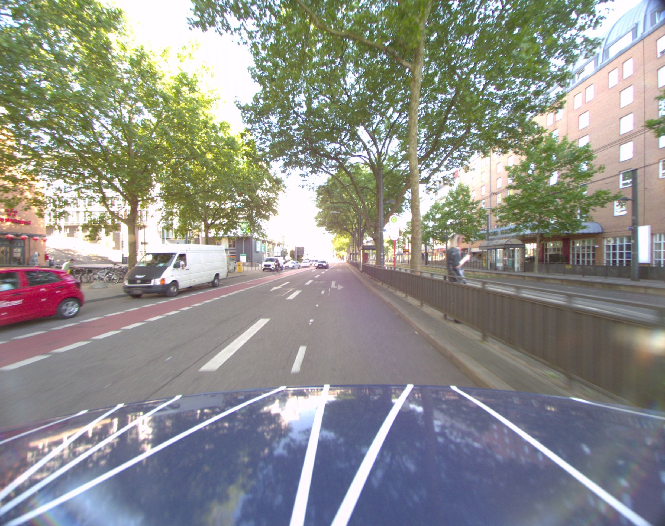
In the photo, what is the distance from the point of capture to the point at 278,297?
35.7ft

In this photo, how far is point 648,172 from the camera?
2384 centimetres

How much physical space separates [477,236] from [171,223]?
42689mm

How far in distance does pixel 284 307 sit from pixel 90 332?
16.4ft

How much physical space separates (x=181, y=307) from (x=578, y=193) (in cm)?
2513

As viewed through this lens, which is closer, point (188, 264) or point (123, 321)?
point (123, 321)

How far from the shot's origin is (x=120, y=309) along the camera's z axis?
876cm

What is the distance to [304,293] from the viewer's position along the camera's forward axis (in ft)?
40.0

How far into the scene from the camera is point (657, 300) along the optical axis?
9.82 metres

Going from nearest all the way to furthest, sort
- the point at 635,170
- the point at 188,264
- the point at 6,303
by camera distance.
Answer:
the point at 6,303 < the point at 188,264 < the point at 635,170

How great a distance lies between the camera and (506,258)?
25179 mm

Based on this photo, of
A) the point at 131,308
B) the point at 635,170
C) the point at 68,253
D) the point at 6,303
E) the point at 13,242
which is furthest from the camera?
the point at 68,253

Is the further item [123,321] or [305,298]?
[305,298]

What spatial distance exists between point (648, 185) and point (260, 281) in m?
36.6

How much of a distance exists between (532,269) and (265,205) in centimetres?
2681

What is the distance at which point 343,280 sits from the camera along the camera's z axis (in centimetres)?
1804

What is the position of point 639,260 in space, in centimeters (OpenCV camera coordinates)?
(2955, -22, 2448)

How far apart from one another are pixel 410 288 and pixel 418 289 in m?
0.76

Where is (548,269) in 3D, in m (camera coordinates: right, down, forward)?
(17.37, 0.53, 20.29)

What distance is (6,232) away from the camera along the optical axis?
25304 mm

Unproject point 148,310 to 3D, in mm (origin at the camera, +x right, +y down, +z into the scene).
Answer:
(-6416, 1656, 8433)

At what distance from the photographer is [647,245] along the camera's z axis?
23924 mm
